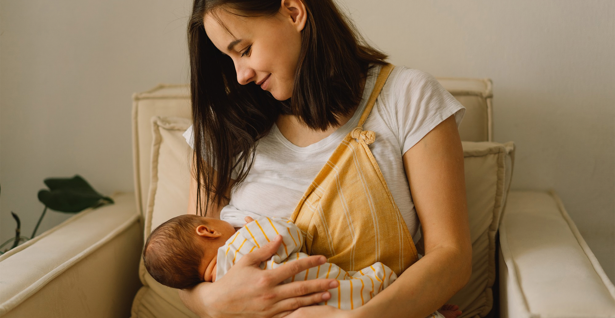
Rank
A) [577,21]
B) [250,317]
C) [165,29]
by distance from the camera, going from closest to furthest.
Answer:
[250,317]
[577,21]
[165,29]

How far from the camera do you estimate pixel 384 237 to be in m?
0.97

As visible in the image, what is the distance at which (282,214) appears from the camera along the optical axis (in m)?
1.07

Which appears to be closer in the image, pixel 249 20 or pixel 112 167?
pixel 249 20

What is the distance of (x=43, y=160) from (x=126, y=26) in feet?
2.25

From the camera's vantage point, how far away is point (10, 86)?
1.74 m

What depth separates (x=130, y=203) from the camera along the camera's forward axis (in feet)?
5.46

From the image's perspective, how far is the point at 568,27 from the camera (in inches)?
55.2

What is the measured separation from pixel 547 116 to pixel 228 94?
110 centimetres

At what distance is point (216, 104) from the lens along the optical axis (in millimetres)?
1178

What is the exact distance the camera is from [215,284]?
3.10 feet

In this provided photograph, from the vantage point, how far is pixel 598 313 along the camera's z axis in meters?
0.73

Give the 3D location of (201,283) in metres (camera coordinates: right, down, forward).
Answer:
(-0.26, 0.30, 1.02)

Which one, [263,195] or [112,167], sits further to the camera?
[112,167]

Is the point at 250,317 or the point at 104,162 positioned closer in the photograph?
the point at 250,317

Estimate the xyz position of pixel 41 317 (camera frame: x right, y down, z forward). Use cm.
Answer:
(-63, 37, 100)

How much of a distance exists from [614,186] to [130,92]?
1.87 m

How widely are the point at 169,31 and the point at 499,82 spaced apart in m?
1.27

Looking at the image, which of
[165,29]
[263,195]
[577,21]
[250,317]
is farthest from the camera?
[165,29]

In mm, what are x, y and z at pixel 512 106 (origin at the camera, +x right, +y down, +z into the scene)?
(730, -187, 1505)

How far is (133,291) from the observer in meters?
1.43

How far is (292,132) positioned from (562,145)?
3.28 ft

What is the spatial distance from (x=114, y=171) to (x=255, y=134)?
985mm
